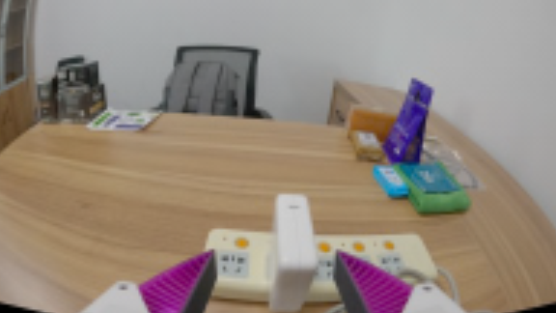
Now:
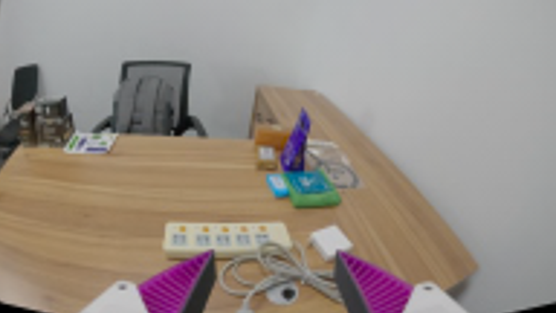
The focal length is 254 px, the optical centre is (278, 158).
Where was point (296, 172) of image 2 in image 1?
[411, 165]
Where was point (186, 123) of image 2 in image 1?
[254, 115]
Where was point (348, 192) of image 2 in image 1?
[472, 194]
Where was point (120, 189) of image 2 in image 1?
[147, 174]
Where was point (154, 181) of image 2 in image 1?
[203, 166]
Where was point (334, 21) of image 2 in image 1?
[412, 11]
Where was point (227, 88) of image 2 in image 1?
[298, 86]
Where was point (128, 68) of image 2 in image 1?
[184, 52]
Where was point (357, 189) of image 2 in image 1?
[479, 191]
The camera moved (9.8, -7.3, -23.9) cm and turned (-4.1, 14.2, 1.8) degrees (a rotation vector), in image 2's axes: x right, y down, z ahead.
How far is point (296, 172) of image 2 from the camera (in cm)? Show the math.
In image 1: (411, 165)
Lens distortion: too large to triangulate
Estimated depth ≈ 78.5 cm
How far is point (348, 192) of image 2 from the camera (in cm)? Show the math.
In image 1: (472, 194)
Lens distortion: too large to triangulate
Estimated depth ≈ 79.3 cm
